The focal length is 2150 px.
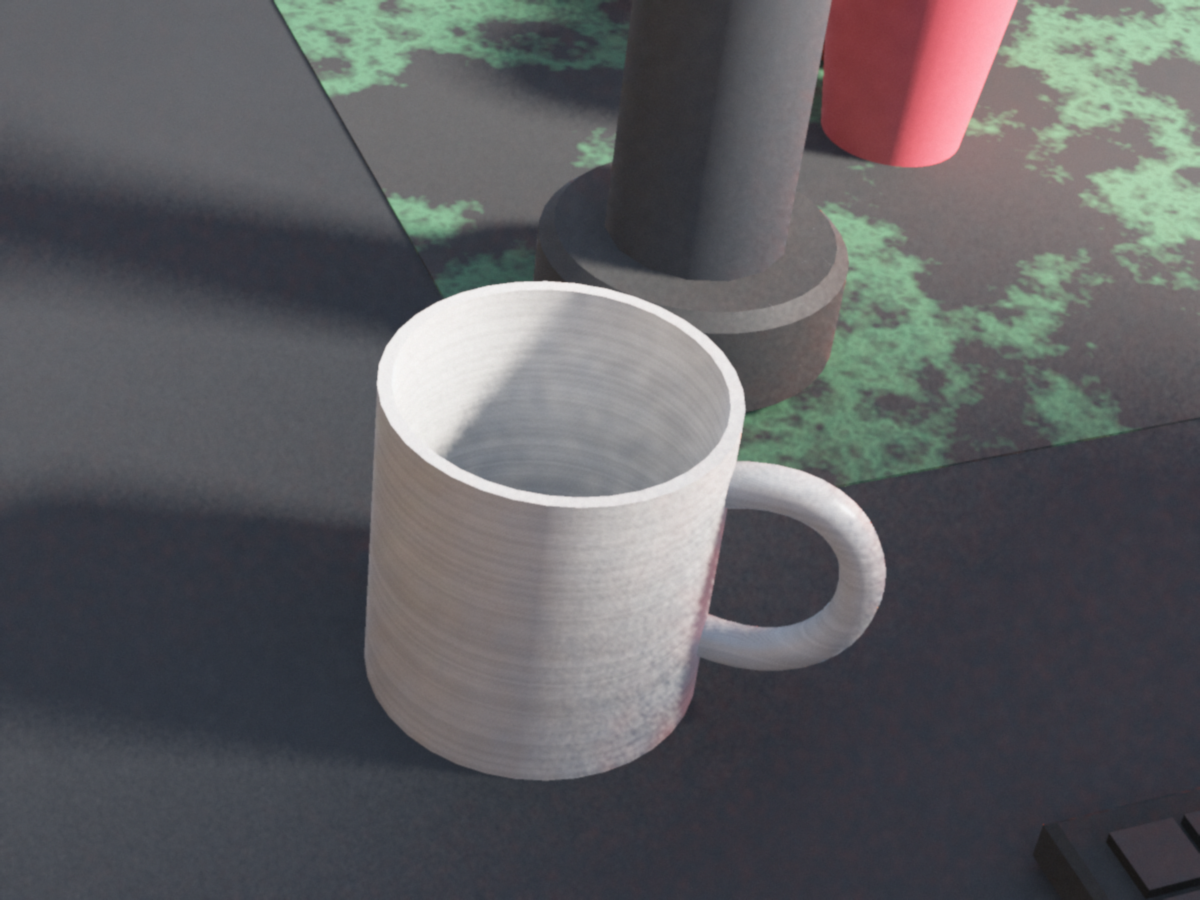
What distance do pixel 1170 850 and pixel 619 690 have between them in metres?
0.121

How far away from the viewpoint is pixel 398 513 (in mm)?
448

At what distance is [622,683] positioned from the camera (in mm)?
462

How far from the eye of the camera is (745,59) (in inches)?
20.82

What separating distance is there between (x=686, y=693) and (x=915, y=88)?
0.262 m

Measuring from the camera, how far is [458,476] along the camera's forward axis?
1.405ft

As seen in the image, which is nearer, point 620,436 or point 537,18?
point 620,436

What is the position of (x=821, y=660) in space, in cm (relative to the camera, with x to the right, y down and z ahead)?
(4.9, 4.7, 47.8)

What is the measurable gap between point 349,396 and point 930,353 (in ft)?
0.549

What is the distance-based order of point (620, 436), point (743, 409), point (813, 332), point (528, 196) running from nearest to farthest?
point (743, 409), point (620, 436), point (813, 332), point (528, 196)

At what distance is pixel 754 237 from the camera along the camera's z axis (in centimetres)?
56.6

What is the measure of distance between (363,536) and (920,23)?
0.251 meters

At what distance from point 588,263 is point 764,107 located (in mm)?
65

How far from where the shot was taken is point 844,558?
1.503 ft

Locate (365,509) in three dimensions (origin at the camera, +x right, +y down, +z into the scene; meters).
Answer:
(-0.059, 0.015, 0.539)

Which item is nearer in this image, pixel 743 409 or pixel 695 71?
pixel 743 409

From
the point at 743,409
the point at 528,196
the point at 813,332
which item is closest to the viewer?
the point at 743,409

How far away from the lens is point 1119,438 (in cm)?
59.4

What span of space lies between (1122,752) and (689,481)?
138mm

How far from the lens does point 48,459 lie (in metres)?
0.541

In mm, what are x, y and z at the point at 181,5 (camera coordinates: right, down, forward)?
(-142, -151, 731)

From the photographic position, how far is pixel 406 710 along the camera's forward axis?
1.565ft

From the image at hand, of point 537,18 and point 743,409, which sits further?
point 537,18
